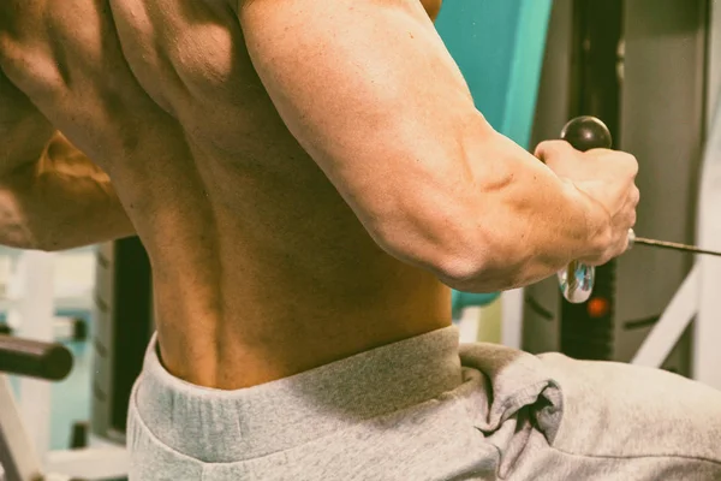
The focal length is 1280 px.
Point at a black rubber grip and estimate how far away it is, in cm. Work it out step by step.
Position in the image: (587, 134)
Opposite edges: (561, 130), (612, 138)
Size in the image = √((612 − 561)² + (138 − 130)²) = 52 px
Real size ≈ 4.5 cm
Depth = focal length × real size ÷ size in the image = 1280 × 4.5 ÷ 52 = 110.8 cm
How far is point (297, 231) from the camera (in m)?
1.036
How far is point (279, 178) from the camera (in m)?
1.019
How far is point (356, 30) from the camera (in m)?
0.906
